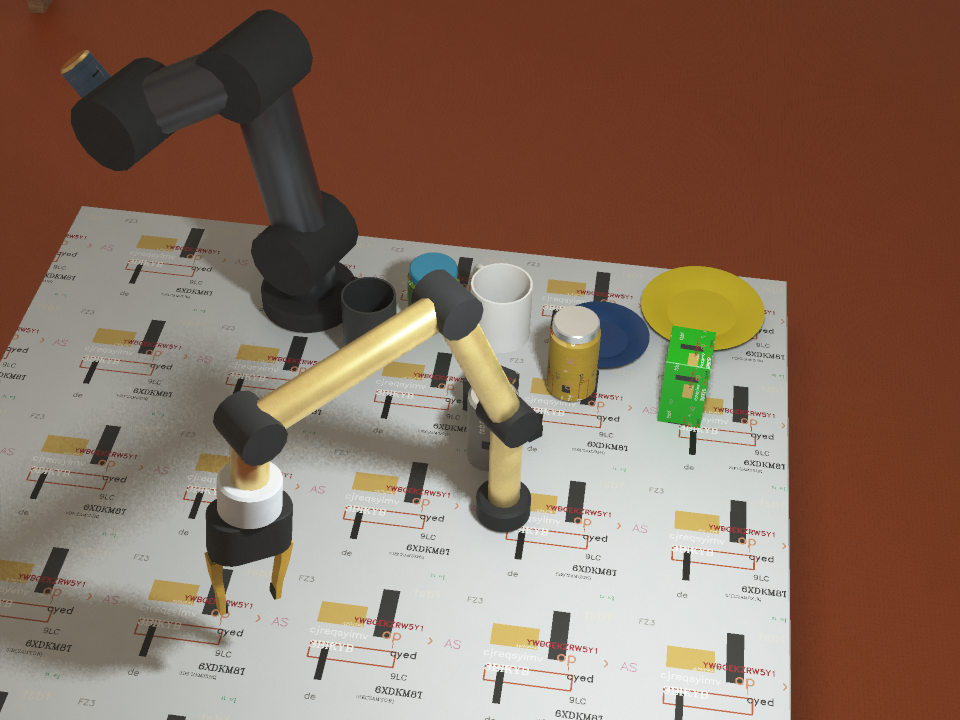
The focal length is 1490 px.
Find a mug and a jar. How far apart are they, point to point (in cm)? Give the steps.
Mug: at (503, 317), depth ≈ 211.5 cm
Jar: at (573, 353), depth ≈ 202.4 cm
Difference in the image plane ≈ 10.7 cm
Depth difference = 211.5 − 202.4 = 9.1 cm
Total distance = √(difference in the image plane² + depth difference²) = √(10.7² + 9.1²) = 14.0 cm
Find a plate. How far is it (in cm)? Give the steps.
Pixel: (703, 304)
Opposite edges: (643, 293), (763, 319)
Size in the image = √((763 − 643)² + (319 − 293)²) = 123 px
True size ≈ 18.2 cm
Distance = focal length × true size ÷ size in the image = 1490 × 18.2 ÷ 123 = 220.5 cm
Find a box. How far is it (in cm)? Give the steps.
Pixel: (686, 376)
Opposite edges: (678, 424), (694, 329)
Size in the image = √((694 − 678)² + (424 − 329)²) = 96 px
True size ≈ 13.6 cm
Distance = focal length × true size ÷ size in the image = 1490 × 13.6 ÷ 96 = 211.1 cm
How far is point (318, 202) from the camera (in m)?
2.090
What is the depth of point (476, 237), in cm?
358.5
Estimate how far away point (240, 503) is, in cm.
156.7
